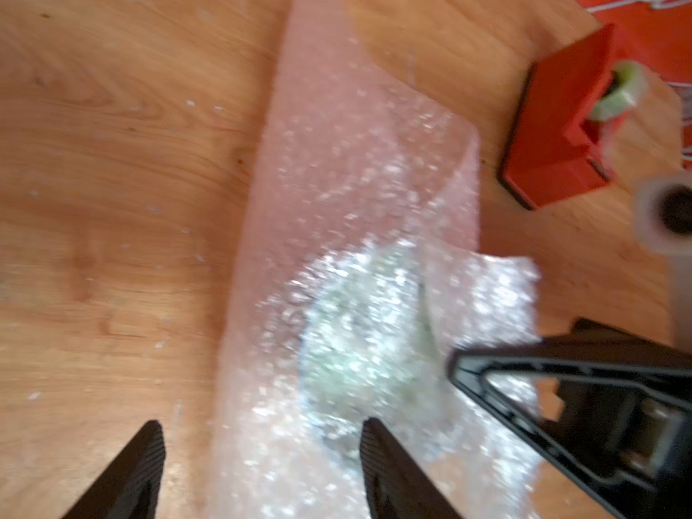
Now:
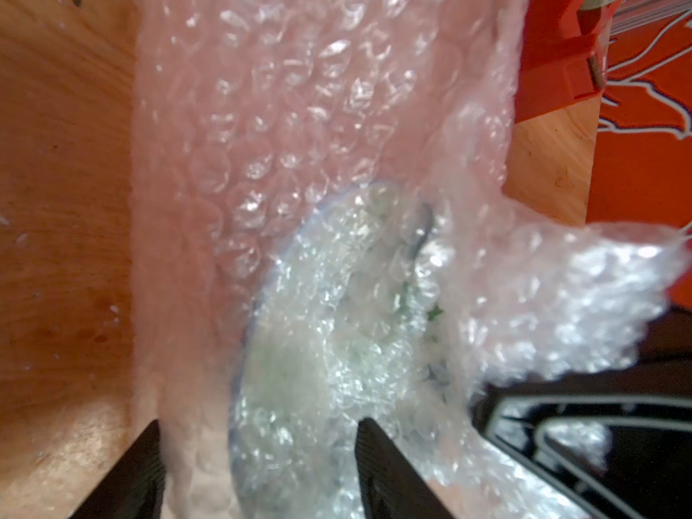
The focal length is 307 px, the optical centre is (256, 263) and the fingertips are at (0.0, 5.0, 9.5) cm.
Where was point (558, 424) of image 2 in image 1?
[497, 376]
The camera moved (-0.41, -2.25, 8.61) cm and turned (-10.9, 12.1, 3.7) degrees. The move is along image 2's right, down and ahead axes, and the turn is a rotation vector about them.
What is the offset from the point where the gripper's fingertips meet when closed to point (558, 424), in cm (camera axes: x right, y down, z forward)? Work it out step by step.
In image 1: (497, 376)
Lens distortion: small
Without the rotation = (497, 376) rotated by (10.9, -12.1, -3.7) degrees = (402, 292)
Shift in x = 402 − 558 = -156 px
Pixels from centre = 402 − 256 = 146 px
Depth = (focal length × move right − pixels from centre × move ahead) / shift = (307 × (-0.41) − 146 × 8.61) / (-156) = (-125.87 − 1257.06) / (-156) = -1382.93 / (-156) = 8.9 cm
Right of the camera ≈ 8.8 cm
Down from the camera ≈ 4.4 cm
From the fingertips = (right, down, depth) − fingertips = (8.8, 4.4, 8.9) − (0.0, 5.0, 9.5) = (8.8, -0.6, -0.6) cm
Would the fingertips close on that exact spot? no
